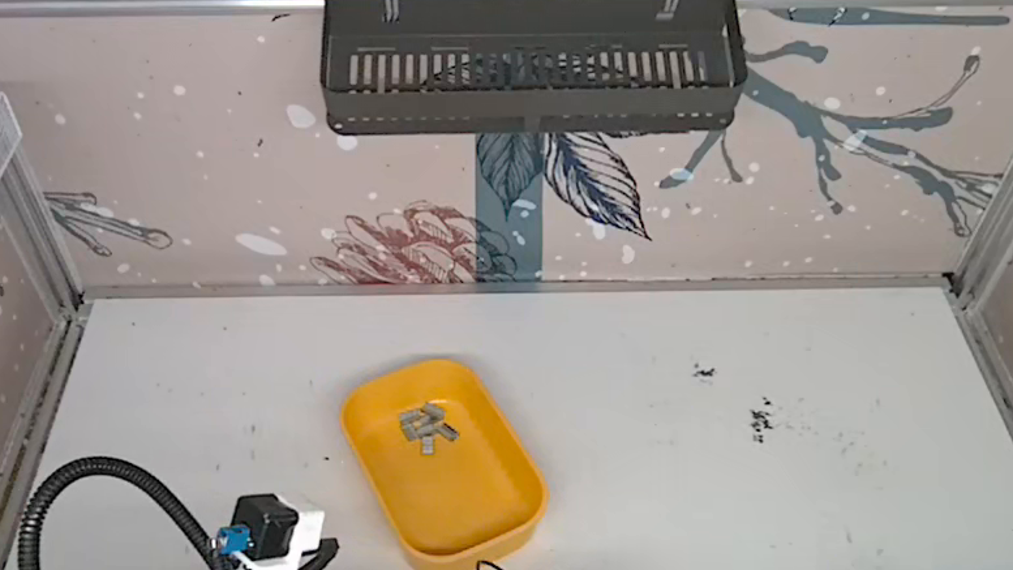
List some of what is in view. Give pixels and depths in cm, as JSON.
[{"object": "staple strips pile", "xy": [428, 421], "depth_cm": 109.4}, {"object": "yellow plastic tray", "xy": [460, 496], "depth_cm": 103.5}, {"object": "black hanging wire basket", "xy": [674, 60], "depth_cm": 95.2}]
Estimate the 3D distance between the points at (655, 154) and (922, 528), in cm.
51.5
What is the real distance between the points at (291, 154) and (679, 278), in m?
0.528
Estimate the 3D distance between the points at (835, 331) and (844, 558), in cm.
32.9
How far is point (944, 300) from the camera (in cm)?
123.0
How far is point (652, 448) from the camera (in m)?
1.080
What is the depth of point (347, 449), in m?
1.024
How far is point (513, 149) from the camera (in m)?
1.135
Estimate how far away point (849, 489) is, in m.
1.047
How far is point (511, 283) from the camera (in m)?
1.275
